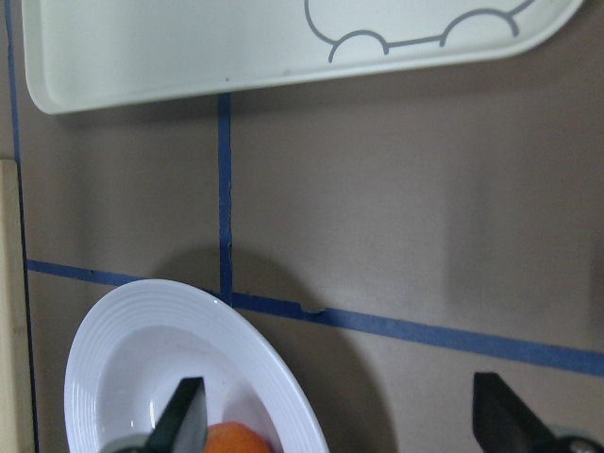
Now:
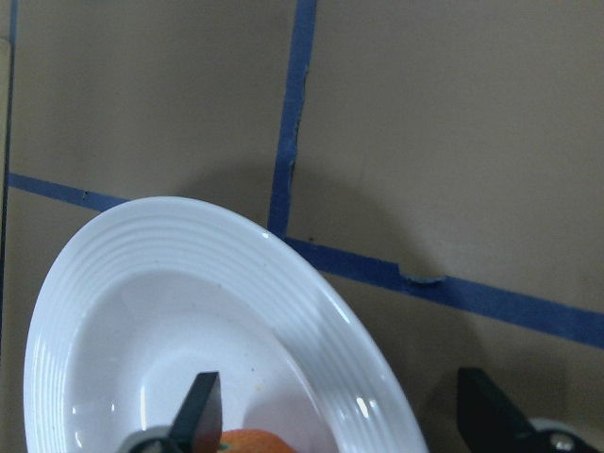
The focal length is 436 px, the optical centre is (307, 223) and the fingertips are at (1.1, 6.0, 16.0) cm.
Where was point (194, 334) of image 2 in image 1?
[182, 365]
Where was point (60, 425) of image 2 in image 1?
[95, 439]
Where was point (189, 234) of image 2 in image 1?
[168, 302]
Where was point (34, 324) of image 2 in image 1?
[69, 370]
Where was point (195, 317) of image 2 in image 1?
[181, 353]
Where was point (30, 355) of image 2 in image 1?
[68, 393]
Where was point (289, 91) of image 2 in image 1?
[221, 197]
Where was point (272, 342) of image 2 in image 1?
[231, 363]
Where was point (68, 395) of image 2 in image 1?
[99, 418]
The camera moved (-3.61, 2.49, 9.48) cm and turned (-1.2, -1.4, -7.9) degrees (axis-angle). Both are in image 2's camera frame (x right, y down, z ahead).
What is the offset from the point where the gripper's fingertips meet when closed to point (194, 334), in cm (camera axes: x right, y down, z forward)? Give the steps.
Same point in image 1: (182, 365)
Lens distortion: small
Without the rotation = (182, 365) rotated by (1.2, 1.4, 7.9) degrees = (177, 337)
Disparity in x = 177 - 194 = -17 px
Pixels from centre = 177 - 307 = -130 px
Depth = (focal length × move right - pixels from centre × move ahead) / disparity = (436 × (-3.61) - (-130) × 9.48) / (-17) = (-1573.96 - (-1232.4)) / (-17) = -341.56 / (-17) = 20.1 cm
Right of the camera = (x - centre x) × depth / focal length = (194 - 307) × 20.1 / 436 = -5.2 cm
Down from the camera = (y - centre y) × depth / focal length = (334 - 223) × 20.1 / 436 = 5.1 cm
Offset = (right, down, depth) - fingertips = (-5.2, 5.1, 20.1) - (1.1, 6.0, 16.0) = (-6.3, -0.9, 4.1) cm
Between the fingers? no
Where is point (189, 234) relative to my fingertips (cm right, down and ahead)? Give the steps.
Same point in image 1: (168, 302)
Lens distortion: small
Without the rotation = (168, 302) rotated by (1.2, 1.4, 7.9) degrees = (171, 273)
Disparity in y = 273 - 234 = 39 px
Pixels from centre = 273 - 223 = 50 px
Depth = (focal length × move down - pixels from centre × move ahead) / disparity = (436 × 2.49 - 50 × 9.48) / 39 = (1085.64 - 474) / 39 = 611.64 / 39 = 15.7 cm
Right of the camera = (x - centre x) × depth / focal length = (189 - 307) × 15.7 / 436 = -4.2 cm
Down from the camera = (y - centre y) × depth / focal length = (234 - 223) × 15.7 / 436 = 0.4 cm
Offset = (right, down, depth) - fingertips = (-4.2, 0.4, 15.7) - (1.1, 6.0, 16.0) = (-5.3, -5.6, -0.3) cm
Between the fingers? no
